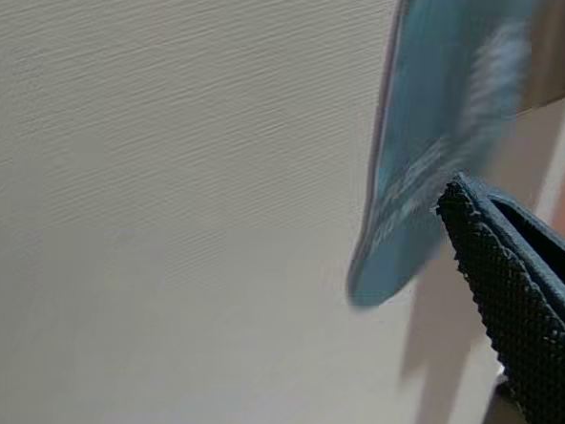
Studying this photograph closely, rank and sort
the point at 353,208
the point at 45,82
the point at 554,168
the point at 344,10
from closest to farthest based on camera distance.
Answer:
the point at 45,82 → the point at 344,10 → the point at 353,208 → the point at 554,168

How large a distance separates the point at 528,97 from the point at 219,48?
0.124 metres

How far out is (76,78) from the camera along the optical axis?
0.537 ft

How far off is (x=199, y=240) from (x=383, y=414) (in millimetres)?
208

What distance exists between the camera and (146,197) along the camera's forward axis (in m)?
0.197

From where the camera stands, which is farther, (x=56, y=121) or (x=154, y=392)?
(x=154, y=392)

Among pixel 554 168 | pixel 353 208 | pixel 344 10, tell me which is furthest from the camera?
pixel 554 168

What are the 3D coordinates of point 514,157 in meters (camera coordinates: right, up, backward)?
(0.103, 0.024, -0.306)

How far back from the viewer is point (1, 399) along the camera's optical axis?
0.201 meters

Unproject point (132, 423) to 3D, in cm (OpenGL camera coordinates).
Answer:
(-6.0, -8.6, -24.7)

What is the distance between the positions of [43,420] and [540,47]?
220mm

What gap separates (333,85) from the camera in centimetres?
22.2

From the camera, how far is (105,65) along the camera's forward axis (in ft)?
0.548

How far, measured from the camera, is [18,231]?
175mm

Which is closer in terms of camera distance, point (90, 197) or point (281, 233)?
point (90, 197)

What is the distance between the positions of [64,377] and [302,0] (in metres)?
0.150

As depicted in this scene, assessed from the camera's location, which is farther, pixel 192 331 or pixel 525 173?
pixel 525 173

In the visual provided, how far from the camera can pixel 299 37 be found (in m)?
0.203

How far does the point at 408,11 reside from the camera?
0.224 m

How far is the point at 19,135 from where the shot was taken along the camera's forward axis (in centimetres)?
16.1

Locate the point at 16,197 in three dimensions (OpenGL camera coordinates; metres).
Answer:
(-0.076, 0.004, -0.170)

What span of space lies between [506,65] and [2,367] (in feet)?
0.656
